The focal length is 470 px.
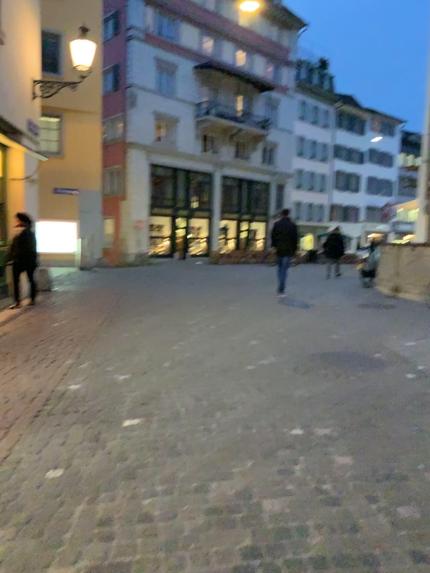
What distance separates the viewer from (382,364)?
4.95 metres

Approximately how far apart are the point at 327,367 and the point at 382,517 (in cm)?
257

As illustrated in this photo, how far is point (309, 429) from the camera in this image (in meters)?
3.19

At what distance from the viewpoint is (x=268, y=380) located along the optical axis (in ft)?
13.9

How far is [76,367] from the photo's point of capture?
459cm

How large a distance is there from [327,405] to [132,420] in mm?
1494

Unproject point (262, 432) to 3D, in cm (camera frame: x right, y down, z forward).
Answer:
(32, 100, 313)

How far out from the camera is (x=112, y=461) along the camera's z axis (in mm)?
2748

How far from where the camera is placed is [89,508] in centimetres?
228

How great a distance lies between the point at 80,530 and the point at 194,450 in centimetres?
91

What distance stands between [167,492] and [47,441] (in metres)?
1.06

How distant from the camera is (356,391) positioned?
4047 mm

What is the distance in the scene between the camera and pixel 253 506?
2.27 m

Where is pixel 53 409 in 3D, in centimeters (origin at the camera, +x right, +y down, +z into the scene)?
(-120, 97, 356)

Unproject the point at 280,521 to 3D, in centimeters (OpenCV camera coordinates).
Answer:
(30, 109, 214)

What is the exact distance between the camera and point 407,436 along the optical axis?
10.3 ft

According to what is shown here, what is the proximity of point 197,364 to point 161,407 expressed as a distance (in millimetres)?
1147
